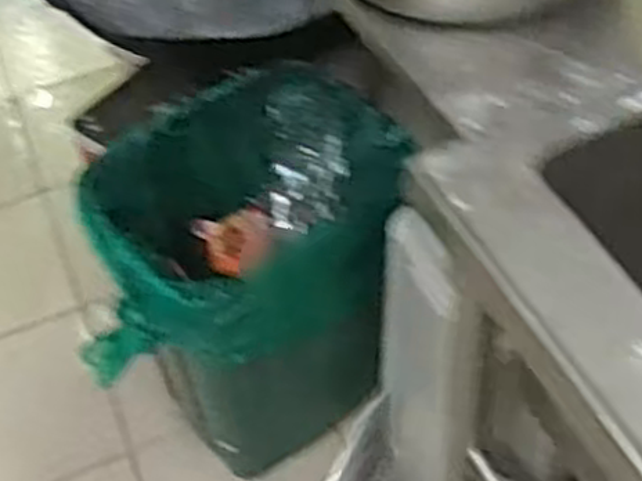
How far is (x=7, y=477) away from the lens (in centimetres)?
150.1

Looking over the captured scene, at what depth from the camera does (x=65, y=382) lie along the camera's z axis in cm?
156.4

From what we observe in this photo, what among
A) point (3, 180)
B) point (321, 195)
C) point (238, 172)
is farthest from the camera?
point (3, 180)

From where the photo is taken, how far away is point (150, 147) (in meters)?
1.233

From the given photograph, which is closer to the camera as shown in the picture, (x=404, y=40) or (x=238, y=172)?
(x=404, y=40)

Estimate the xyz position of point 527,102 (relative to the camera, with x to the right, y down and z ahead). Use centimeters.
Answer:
(15.0, -10.0, 70.5)

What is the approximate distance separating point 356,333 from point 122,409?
0.367m

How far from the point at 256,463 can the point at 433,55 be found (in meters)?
0.847

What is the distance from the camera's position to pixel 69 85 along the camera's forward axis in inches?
87.00

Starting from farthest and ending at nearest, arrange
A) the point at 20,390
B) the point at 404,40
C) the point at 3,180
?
the point at 3,180
the point at 20,390
the point at 404,40

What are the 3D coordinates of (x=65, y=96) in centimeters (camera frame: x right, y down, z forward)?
(-58.5, -33.2, 220.9)

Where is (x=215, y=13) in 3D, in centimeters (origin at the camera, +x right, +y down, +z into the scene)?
(-14.2, -30.5, 128.9)

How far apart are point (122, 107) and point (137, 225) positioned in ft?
1.036

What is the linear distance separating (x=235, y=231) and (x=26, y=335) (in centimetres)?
44.6

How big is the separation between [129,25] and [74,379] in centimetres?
61.1

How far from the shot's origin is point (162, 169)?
1.257 meters

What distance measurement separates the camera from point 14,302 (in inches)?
70.67

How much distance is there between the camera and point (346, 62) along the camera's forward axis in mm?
1393

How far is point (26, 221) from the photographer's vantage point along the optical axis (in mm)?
1817

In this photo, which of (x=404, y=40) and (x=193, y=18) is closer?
(x=404, y=40)

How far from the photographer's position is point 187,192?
4.270 ft
